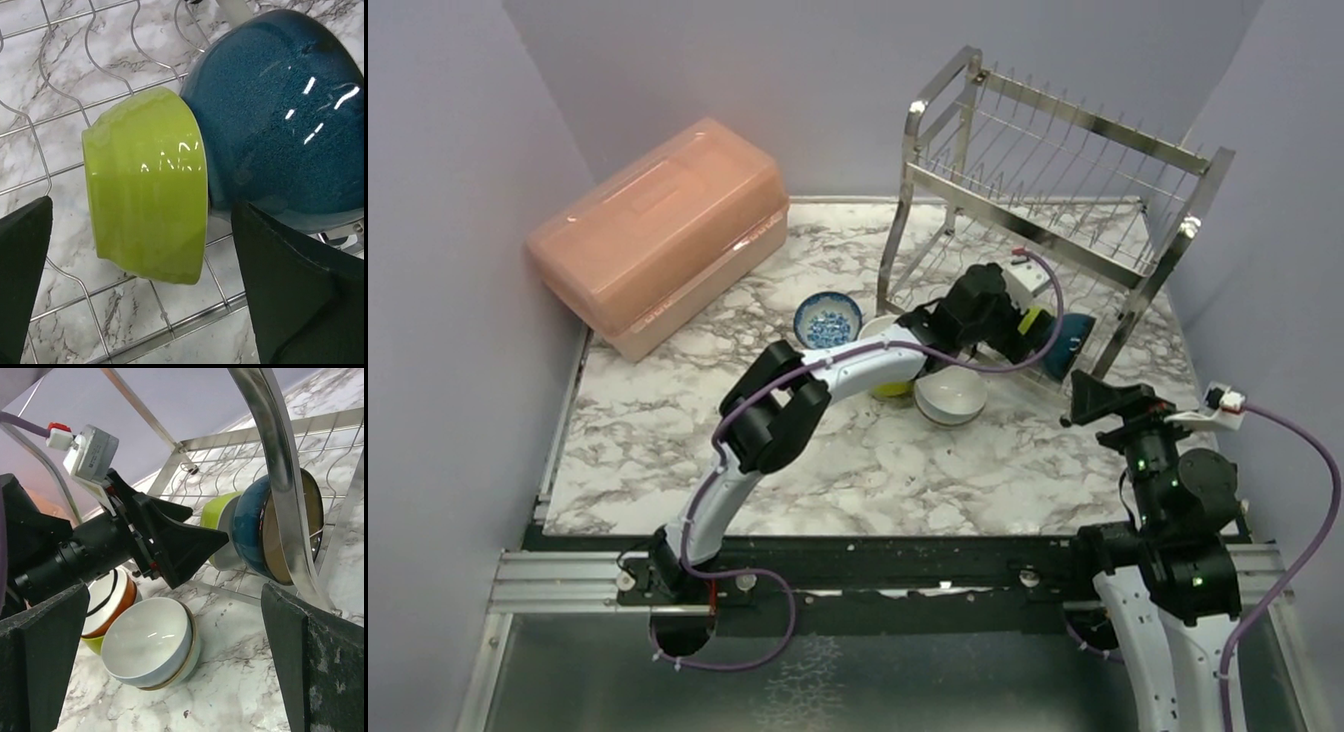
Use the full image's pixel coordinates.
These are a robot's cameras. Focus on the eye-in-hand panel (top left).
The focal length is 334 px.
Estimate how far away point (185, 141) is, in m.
0.14
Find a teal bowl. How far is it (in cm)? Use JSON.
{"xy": [289, 118], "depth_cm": 13.2}
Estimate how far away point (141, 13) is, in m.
0.33
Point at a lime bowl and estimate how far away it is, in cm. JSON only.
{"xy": [145, 185], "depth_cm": 14.1}
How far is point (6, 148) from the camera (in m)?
0.28
